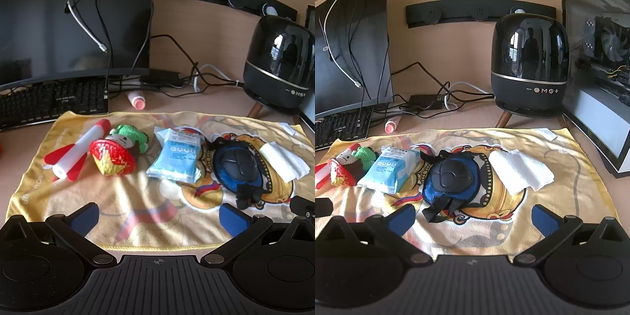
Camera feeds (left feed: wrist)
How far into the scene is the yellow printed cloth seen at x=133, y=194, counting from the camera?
11.1 inches
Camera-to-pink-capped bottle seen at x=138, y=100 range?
17.3 inches
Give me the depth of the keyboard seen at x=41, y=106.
15.7 inches
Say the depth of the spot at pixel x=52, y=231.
3.0 inches
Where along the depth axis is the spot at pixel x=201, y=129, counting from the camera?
16.2 inches
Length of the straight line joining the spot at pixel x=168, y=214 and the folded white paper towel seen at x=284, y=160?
10.2 inches
